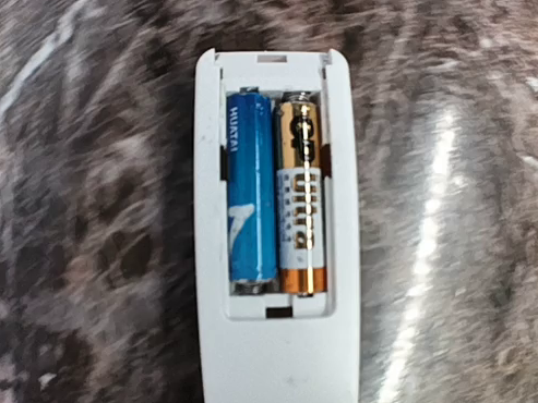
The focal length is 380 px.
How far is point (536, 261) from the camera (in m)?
0.107
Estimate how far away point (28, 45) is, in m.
0.093
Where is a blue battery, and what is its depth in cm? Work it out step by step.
Pixel: (249, 115)
Endpoints: (250, 91), (253, 291)
Apparent size = sqrt((253 - 250)^2 + (291 - 91)^2) = 200 px
Actual size: about 4.4 cm
Distance from the camera = focal length * actual size / apparent size = 380 * 4.4 / 200 = 8.4 cm
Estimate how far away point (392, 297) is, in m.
0.102
